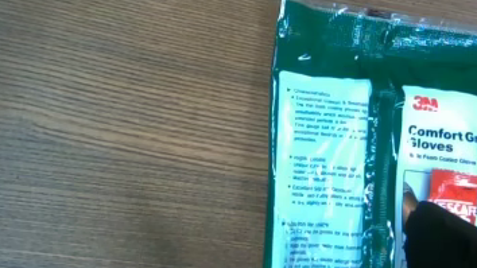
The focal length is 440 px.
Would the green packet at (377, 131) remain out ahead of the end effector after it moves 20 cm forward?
no
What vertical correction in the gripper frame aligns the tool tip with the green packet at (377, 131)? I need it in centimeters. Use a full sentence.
The TCP, moving up or down in the end effector's frame to center on the green packet at (377, 131), needs to go 6.0 cm down.
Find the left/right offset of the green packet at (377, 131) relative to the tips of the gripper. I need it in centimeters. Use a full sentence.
For the fingers to line up with the green packet at (377, 131), the hand should shift 10.5 cm right.
